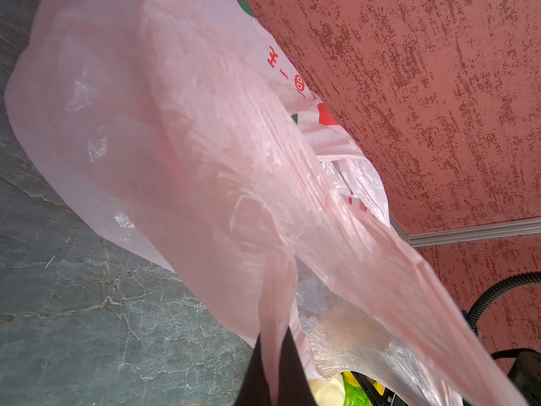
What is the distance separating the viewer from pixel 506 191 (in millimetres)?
614

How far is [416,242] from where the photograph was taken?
883 mm

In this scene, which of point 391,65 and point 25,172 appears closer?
point 25,172

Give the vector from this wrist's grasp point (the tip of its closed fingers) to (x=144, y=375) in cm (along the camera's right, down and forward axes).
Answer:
(-11.6, 9.7, 11.7)

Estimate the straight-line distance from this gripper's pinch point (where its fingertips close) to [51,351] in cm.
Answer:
19.3

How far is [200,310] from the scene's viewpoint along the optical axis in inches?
10.21

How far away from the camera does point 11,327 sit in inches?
6.51

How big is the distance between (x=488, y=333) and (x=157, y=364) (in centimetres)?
88.1

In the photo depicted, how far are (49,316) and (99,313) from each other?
3.2 centimetres

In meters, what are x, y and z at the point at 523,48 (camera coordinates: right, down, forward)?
(0.417, -0.239, 0.366)

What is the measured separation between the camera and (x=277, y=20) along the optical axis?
430 millimetres

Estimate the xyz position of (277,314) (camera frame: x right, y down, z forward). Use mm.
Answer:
(2, 35, 76)

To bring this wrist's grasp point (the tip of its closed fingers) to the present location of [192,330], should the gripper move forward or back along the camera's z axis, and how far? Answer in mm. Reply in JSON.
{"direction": "forward", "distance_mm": 155}

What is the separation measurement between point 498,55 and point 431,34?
11.9cm

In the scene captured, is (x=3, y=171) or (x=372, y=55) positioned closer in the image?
(x=3, y=171)

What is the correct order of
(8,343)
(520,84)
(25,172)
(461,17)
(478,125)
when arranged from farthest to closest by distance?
(478,125), (520,84), (461,17), (25,172), (8,343)

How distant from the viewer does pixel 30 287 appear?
0.17m

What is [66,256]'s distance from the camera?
193mm

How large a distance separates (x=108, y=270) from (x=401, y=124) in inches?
23.71

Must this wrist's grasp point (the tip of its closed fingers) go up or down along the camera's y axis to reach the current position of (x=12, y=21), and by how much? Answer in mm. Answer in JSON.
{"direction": "up", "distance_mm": 197}

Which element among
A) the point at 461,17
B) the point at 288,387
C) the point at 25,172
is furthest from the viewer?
the point at 461,17

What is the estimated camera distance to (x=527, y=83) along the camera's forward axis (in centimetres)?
40.3

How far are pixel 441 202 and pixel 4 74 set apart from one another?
0.92m

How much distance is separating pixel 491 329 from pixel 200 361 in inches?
33.07

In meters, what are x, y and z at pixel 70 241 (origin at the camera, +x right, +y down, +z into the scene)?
(-0.169, 0.031, 0.197)

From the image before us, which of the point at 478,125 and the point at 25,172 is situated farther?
the point at 478,125

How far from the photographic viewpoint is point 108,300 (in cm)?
20.6
